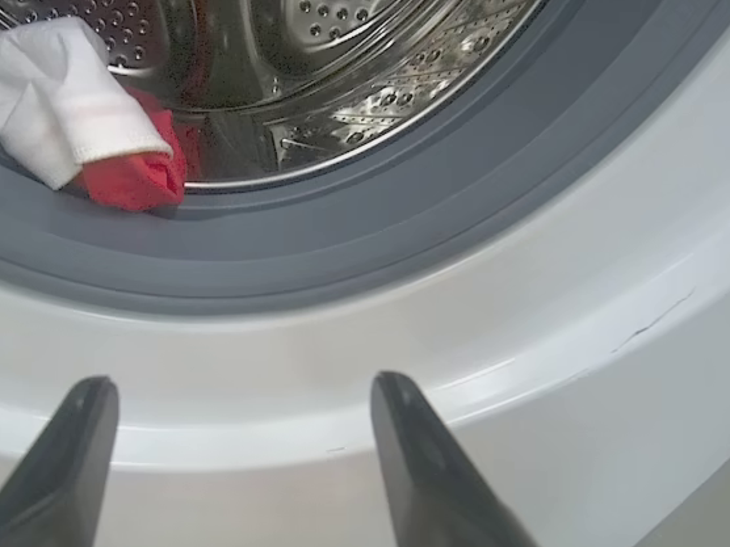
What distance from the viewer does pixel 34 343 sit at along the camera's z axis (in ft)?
0.770

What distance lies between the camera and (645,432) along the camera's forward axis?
33.0 centimetres

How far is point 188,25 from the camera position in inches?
18.62

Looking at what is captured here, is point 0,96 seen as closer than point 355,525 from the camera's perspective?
Yes

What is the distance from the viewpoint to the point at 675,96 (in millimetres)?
228

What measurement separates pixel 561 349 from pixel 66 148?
0.215m

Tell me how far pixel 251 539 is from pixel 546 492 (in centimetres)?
15.7

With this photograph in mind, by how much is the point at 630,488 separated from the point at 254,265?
0.830 feet

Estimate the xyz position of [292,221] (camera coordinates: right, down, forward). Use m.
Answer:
(-0.029, -0.021, 0.259)

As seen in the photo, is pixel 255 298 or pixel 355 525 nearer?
pixel 255 298

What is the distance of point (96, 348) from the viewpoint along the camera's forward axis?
24.4 cm

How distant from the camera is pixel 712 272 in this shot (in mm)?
267

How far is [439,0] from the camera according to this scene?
50.2 centimetres

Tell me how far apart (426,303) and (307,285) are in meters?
0.052

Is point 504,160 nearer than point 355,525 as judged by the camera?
Yes

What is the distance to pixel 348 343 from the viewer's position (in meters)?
0.275

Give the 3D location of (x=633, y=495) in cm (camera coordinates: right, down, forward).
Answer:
(14.4, 12.1, 37.8)

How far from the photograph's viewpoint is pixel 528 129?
0.776 feet

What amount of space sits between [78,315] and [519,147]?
0.562 feet

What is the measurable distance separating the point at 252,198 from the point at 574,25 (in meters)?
0.134

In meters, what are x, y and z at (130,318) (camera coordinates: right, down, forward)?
(-0.091, 0.018, 0.240)
